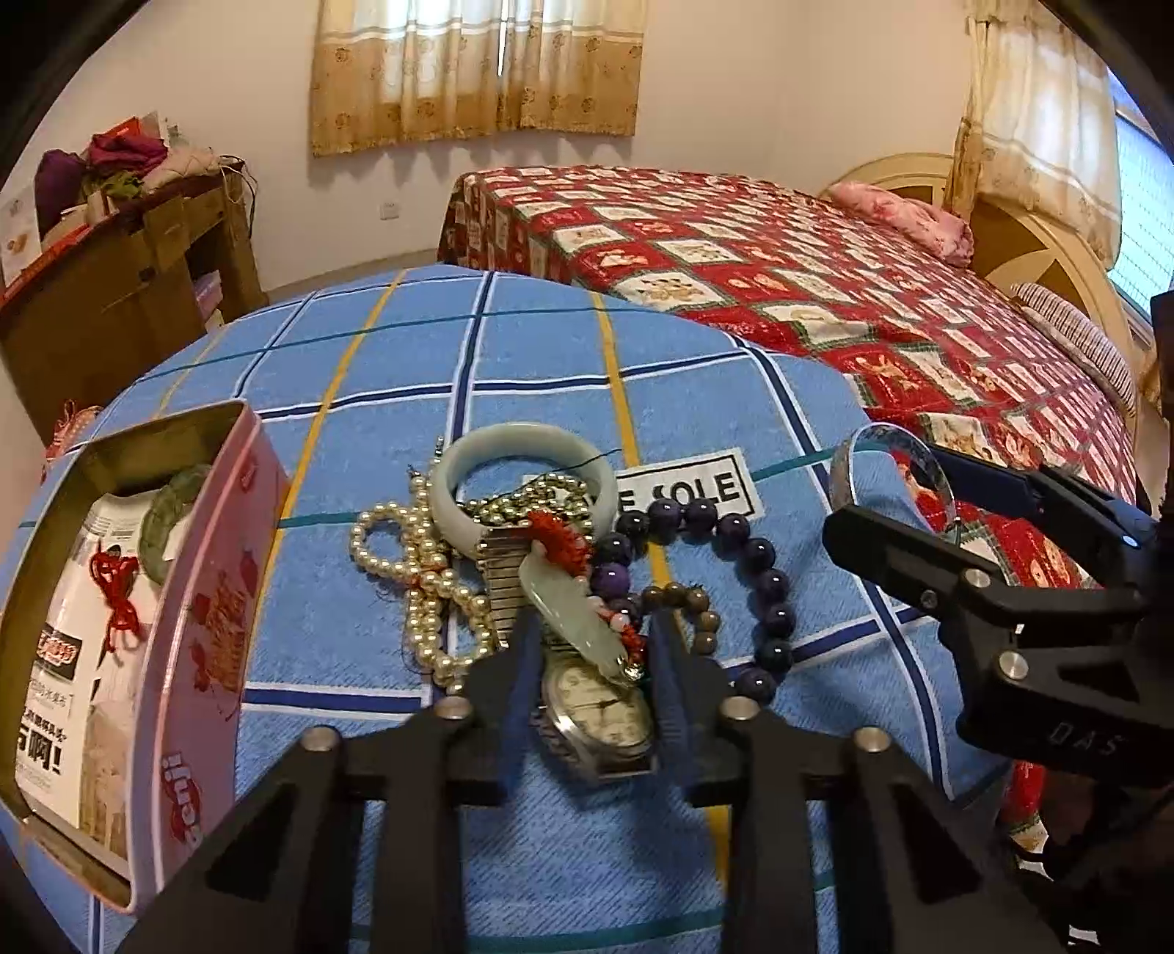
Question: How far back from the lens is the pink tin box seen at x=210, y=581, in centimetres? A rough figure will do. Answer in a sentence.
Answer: The distance from the camera to the pink tin box seen at x=210, y=581 is 11 centimetres.

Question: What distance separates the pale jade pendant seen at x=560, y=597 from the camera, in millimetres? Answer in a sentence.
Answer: The pale jade pendant seen at x=560, y=597 appears at a camera distance of 121 millimetres.

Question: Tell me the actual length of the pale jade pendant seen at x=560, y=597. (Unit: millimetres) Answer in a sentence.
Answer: End to end, the pale jade pendant seen at x=560, y=597 spans about 45 millimetres.

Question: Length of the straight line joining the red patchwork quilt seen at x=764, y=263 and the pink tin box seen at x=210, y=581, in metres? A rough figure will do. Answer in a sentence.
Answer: The actual distance between the red patchwork quilt seen at x=764, y=263 and the pink tin box seen at x=210, y=581 is close to 0.55 metres.

